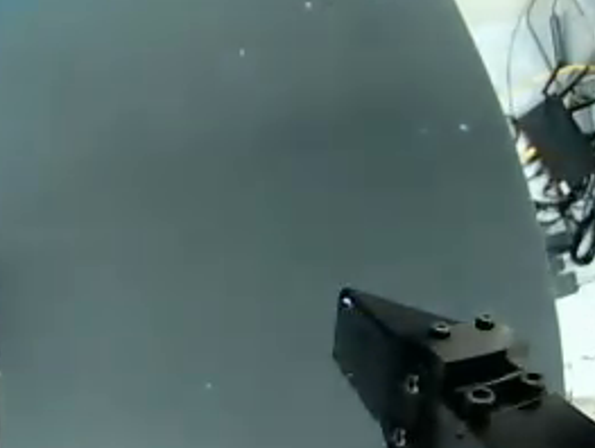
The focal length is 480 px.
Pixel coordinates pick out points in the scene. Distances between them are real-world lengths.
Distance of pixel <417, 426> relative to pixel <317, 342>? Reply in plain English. Around 202mm.
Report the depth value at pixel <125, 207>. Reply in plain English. Roughly 305mm from the viewpoint.
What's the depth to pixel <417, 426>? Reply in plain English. Roughly 83mm from the viewpoint.
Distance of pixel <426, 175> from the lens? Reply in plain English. Depth: 303mm.
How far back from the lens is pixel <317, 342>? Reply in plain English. I'd estimate 282mm.
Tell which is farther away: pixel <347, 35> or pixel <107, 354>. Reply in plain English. It would be pixel <347, 35>.
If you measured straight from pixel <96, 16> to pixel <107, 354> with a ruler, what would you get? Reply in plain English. About 269mm apart.
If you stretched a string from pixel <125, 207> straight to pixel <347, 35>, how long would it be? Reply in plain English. Around 199mm.
